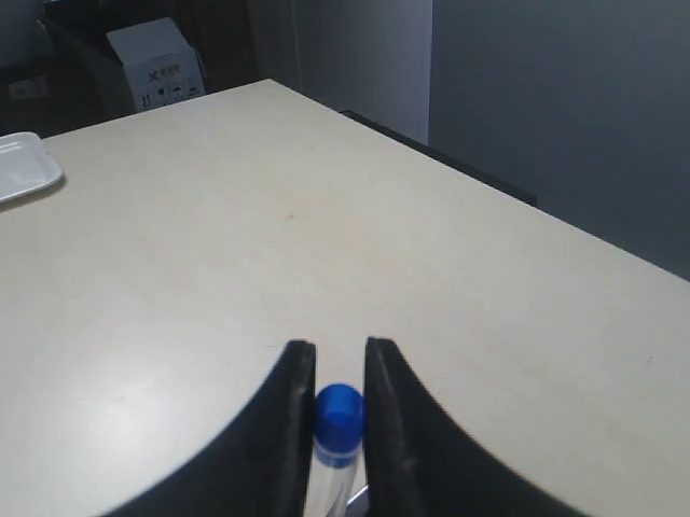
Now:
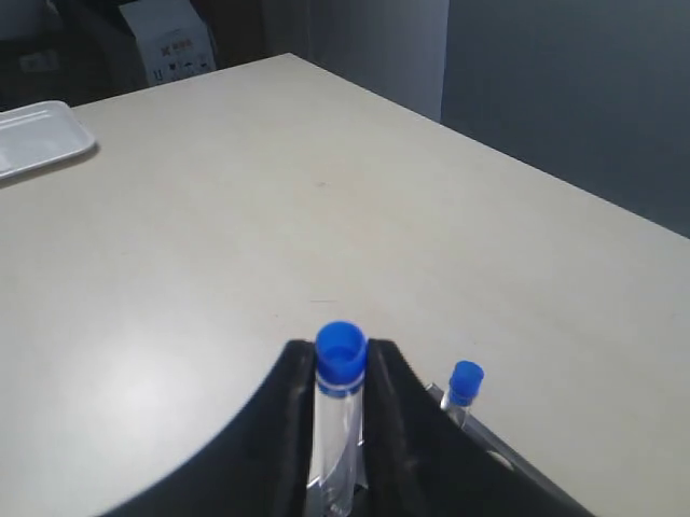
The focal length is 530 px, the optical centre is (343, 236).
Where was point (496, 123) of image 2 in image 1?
[483, 146]
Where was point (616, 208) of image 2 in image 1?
[598, 241]
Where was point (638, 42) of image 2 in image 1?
[622, 65]
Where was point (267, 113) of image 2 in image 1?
[243, 142]
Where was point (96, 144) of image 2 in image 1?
[63, 177]
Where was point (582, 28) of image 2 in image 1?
[566, 51]
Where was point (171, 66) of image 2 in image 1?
[160, 91]
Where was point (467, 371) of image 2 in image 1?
hidden
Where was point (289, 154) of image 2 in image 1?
[262, 185]
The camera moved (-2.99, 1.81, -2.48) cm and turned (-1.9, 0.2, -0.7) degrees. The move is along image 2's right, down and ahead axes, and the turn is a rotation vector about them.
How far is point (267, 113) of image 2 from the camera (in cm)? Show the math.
Same point in image 1: (243, 142)
Lens distortion: small
Without the rotation = (243, 142) rotated by (1.9, -0.2, 0.7) degrees = (242, 122)
Shift in x = 242 − 267 = -25 px
Pixels from centre = 242 − 343 = -101 px
Depth = (focal length × move right − pixels from centre × move ahead) ÷ shift = (530 × (-2.99) − (-101) × (-2.48)) ÷ (-25) = (-1584.7 − 250.48) ÷ (-25) = -1835.18 ÷ (-25) = 73.4 cm
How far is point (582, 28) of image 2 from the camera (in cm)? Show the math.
Same point in image 1: (566, 51)
Lens distortion: small
Without the rotation = (566, 51) rotated by (1.9, -0.2, 0.7) degrees = (569, 34)
Shift in x = 569 − 582 = -13 px
Pixels from centre = 569 − 343 = 226 px
Depth = (focal length × move right − pixels from centre × move ahead) ÷ shift = (530 × (-2.99) − 226 × (-2.48)) ÷ (-13) = (-1584.7 − (-560.48)) ÷ (-13) = -1024.22 ÷ (-13) = 78.8 cm
